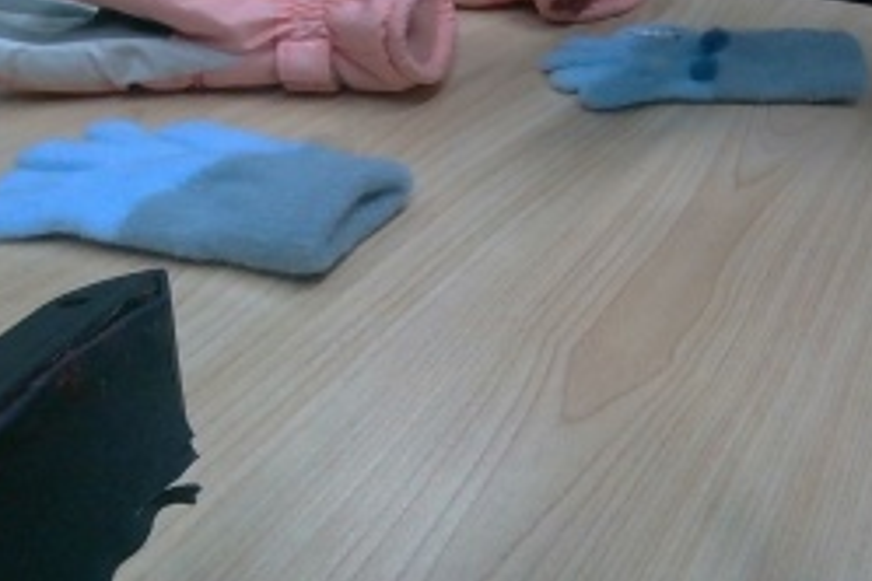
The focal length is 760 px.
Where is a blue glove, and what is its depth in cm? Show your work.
Position in the image: (646, 64)
Edge pixels: (548, 71), (863, 57)
Apparent size = sqrt((863 - 548)^2 + (71 - 57)^2) = 315 px
Actual size ≈ 13.7 cm
Distance = focal length * actual size / apparent size = 760 * 13.7 / 315 = 33.1 cm
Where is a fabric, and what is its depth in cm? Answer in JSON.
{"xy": [348, 26], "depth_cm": 29.1}
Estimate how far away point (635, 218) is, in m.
0.246
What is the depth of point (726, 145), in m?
0.287
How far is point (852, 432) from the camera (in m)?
0.172
